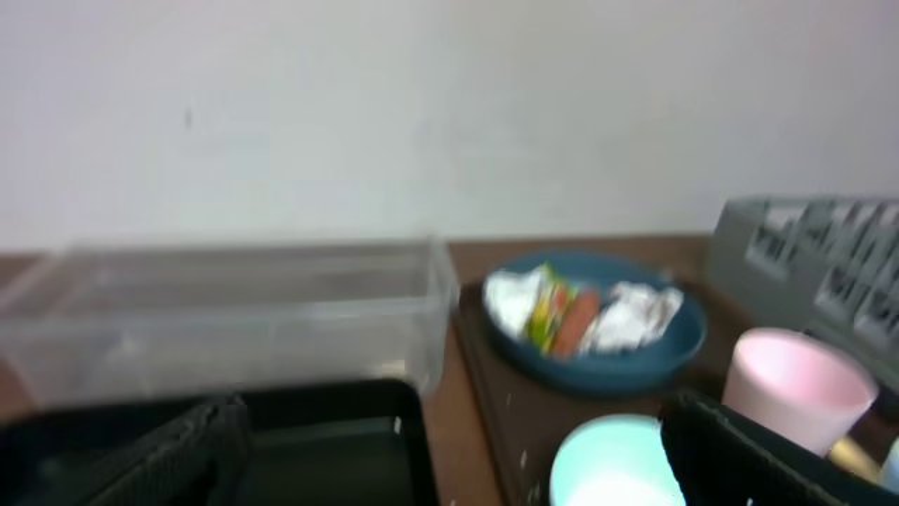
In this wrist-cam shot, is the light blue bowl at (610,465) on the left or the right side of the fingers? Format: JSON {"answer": "right"}
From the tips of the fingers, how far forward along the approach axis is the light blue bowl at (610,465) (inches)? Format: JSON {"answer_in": 5.2}
